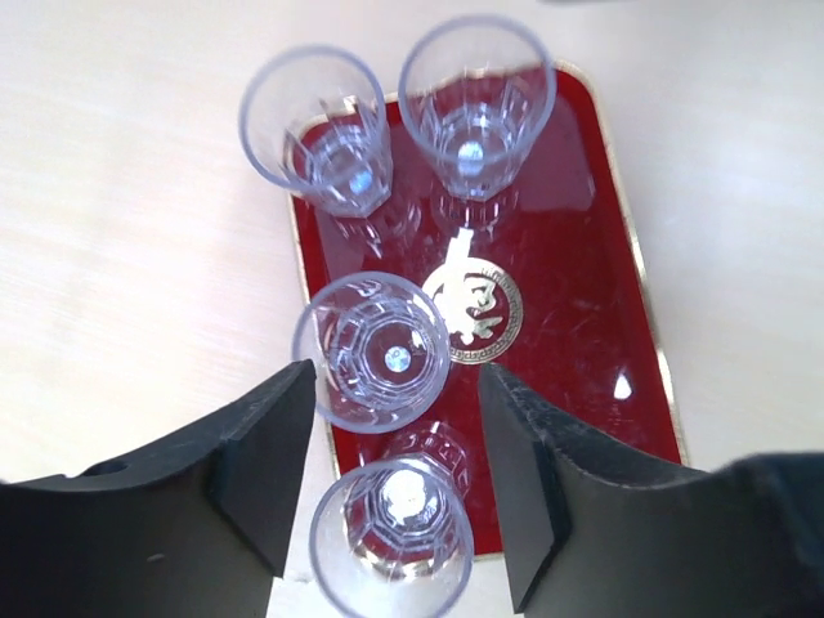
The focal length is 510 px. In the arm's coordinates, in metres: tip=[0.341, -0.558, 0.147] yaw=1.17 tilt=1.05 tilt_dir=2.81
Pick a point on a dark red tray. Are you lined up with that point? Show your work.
Dark red tray: pixel (556, 314)
Spot straight below the gripper: (434, 382)
Gap right in the image ≈ 0.064 m
Gap up in the image ≈ 0.034 m
Image right, in the arm's axes = (cos(yaw), sin(yaw)) = (cos(1.17), sin(1.17)) = (0.390, 0.921)
Image up, in the arm's axes = (-sin(yaw), cos(yaw)) = (-0.921, 0.390)
Move = gap right · image right + gap up · image up = 0.064 · (0.390, 0.921) + 0.034 · (-0.921, 0.390) = (-0.006, 0.072) m
Target = tip + move = (0.341, -0.558) + (-0.006, 0.072) = (0.335, -0.486) m
Distance to move = √((-0.006)² + 0.072²) = 0.072 m
Lined up (within 0.02 m)? 0.072 ≥ 0.02, so no
